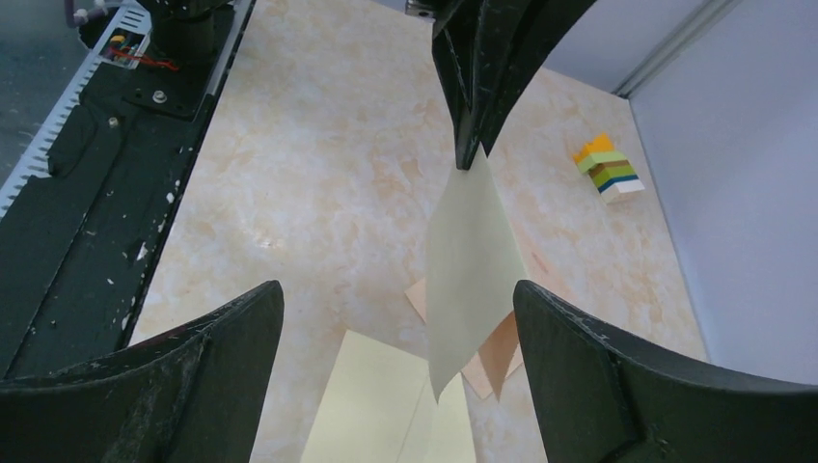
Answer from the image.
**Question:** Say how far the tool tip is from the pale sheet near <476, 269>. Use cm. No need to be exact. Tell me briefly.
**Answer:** Close to 7 centimeters.

